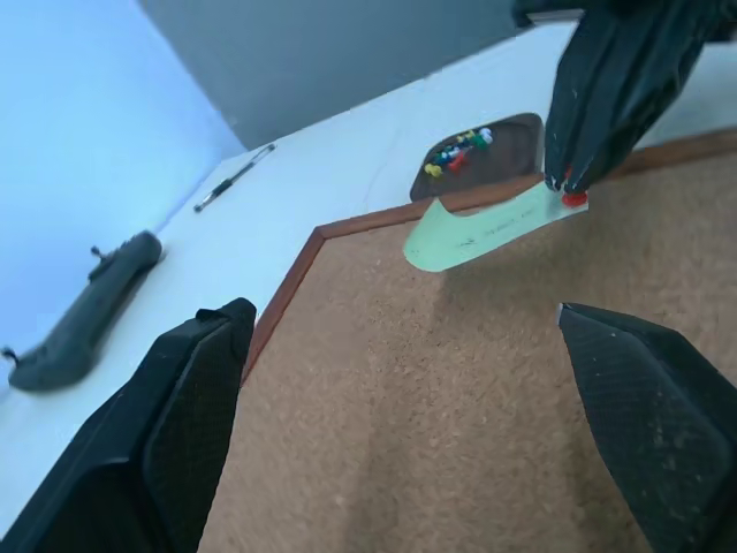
Prompt: Point to a red pushpin.
Response: (x=576, y=199)

Prompt: How far does point (x=180, y=195) sit from point (x=510, y=264)? Give it in mm.
Response: 634 mm.

Prompt: Locate the tray with one point.
Response: (x=484, y=163)

Prompt: For this image, determine the depth of point (x=499, y=499). Give it in mm.
Response: 144 mm.

